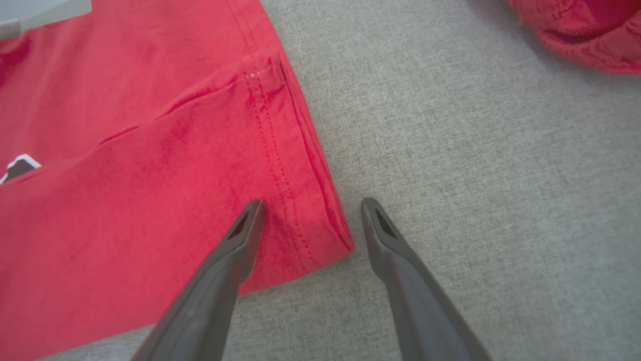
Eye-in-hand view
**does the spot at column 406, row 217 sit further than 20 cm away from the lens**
No.

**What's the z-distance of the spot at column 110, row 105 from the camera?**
12.2 cm.

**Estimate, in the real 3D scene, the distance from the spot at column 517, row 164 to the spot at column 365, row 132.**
6.0 cm.

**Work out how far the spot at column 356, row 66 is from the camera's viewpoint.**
11.1 cm.

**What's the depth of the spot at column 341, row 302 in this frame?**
8.3 cm.

